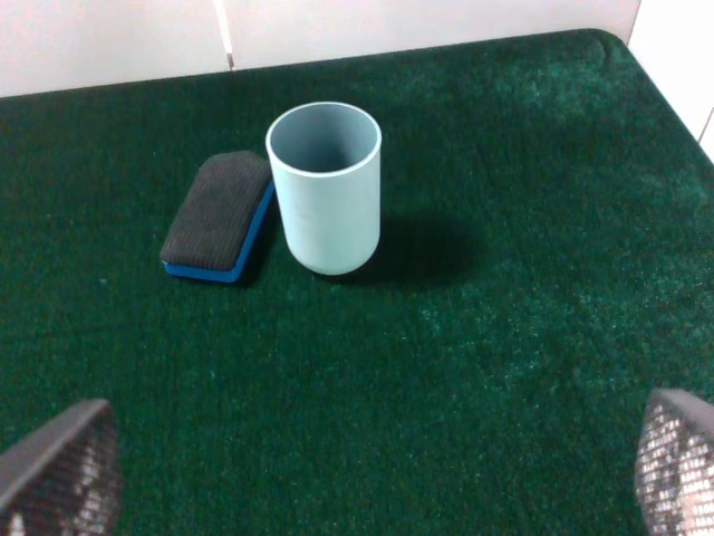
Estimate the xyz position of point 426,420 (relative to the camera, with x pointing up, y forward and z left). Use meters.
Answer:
(-0.092, 0.411, -0.041)

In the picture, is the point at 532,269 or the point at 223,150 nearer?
the point at 532,269

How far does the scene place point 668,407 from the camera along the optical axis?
10.4 cm

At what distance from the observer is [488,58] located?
0.65 meters

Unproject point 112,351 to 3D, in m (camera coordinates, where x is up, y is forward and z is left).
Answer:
(-0.054, 0.448, 0.162)

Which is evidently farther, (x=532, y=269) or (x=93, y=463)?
(x=532, y=269)

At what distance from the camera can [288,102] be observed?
61.5 cm

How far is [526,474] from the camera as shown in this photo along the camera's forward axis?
390 millimetres

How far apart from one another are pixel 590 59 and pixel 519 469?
423 mm

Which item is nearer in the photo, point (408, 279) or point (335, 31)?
point (408, 279)

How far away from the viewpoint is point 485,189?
0.54 meters

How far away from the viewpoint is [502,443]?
0.40 meters

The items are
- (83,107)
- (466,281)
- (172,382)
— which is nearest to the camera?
(172,382)

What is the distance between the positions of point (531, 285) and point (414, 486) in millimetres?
168

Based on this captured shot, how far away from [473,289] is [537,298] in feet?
0.14

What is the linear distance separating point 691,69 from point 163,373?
0.50 meters

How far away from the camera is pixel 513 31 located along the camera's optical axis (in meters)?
0.68

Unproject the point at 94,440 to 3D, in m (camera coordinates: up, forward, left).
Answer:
(-0.025, 0.102, 0.039)

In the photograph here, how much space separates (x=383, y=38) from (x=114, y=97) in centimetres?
25.9

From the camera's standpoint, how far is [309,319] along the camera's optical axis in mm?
460

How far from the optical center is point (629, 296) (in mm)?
468

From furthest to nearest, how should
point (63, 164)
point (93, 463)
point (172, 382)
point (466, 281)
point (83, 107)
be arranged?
point (83, 107)
point (63, 164)
point (466, 281)
point (172, 382)
point (93, 463)

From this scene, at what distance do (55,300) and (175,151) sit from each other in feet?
0.55
